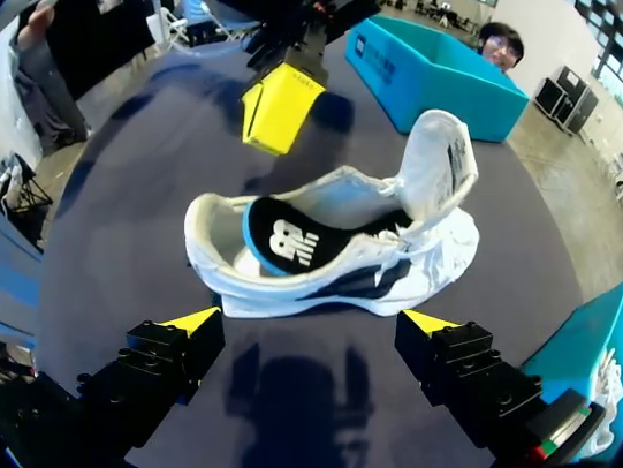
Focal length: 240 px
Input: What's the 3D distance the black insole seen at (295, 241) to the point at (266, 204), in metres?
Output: 0.034 m
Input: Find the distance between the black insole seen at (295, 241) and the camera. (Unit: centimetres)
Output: 17.7 cm
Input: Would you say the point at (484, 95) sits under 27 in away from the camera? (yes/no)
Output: yes
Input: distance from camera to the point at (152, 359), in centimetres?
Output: 5.6 cm
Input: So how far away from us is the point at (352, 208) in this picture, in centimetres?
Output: 19.2 cm
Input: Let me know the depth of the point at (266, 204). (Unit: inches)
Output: 6.7 in
